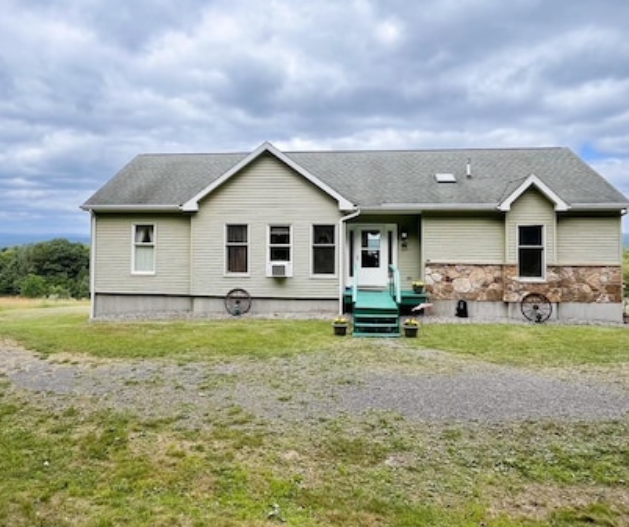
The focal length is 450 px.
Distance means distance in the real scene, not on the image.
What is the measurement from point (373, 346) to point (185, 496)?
6555 millimetres

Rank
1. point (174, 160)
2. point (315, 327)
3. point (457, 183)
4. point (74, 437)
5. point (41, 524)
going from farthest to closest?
point (174, 160)
point (457, 183)
point (315, 327)
point (74, 437)
point (41, 524)

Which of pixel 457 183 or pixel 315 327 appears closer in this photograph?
pixel 315 327

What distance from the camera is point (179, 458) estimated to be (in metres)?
5.29

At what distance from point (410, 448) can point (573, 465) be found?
1.72 meters

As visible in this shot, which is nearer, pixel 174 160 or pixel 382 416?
pixel 382 416

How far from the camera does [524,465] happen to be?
189 inches

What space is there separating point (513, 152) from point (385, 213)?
6151 mm

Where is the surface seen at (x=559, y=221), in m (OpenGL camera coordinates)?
(7.78, 1.35, -13.36)

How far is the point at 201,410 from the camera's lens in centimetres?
678

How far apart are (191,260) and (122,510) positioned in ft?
37.5

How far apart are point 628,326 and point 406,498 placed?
11.9 metres

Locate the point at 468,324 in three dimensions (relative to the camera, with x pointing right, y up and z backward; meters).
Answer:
(4.54, -1.72, -12.97)

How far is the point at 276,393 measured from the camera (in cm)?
740

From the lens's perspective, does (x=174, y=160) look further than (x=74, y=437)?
Yes

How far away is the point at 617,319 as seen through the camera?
1320 cm

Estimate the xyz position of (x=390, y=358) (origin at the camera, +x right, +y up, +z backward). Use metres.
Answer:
(1.61, -1.89, -9.41)

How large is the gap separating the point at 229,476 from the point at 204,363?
4.57 metres

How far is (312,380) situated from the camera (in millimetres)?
8016

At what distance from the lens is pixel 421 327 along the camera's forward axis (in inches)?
499

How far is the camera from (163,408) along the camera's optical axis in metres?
6.90

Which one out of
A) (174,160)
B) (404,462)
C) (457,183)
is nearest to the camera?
(404,462)

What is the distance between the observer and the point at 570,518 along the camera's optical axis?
3.84 meters
